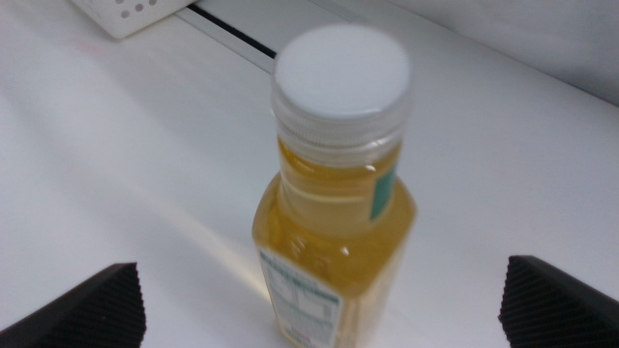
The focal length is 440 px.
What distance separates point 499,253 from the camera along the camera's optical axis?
290mm

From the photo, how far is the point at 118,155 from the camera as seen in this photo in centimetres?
34.0

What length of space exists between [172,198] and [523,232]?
0.806 ft

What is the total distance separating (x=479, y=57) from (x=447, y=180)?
0.502 feet

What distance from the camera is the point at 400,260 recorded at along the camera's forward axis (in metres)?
0.282

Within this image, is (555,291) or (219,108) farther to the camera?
(219,108)

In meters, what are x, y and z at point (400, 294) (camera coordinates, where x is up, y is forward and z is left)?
(-0.074, 0.269, -0.056)

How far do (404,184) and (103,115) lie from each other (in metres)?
0.250

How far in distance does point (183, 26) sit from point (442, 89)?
0.827 feet

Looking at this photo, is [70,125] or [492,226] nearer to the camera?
[492,226]

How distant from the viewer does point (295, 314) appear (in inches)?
8.49

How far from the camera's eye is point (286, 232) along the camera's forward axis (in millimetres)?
181

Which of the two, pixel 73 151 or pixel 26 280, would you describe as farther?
pixel 73 151

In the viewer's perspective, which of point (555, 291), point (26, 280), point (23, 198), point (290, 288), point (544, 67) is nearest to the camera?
point (555, 291)

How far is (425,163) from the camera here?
0.333 meters

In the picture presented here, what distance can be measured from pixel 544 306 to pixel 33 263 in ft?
0.993

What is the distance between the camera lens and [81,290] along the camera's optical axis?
9.5cm

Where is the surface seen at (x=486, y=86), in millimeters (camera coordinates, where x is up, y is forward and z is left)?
(77, 388, -156)

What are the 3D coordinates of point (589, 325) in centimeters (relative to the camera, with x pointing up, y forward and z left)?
(-3.0, 8.7, -5.6)

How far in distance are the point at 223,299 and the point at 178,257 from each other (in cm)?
4.3

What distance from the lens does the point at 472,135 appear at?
1.156ft

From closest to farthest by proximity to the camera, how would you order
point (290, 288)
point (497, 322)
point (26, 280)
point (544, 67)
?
point (290, 288), point (497, 322), point (26, 280), point (544, 67)

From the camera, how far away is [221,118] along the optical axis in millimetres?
359
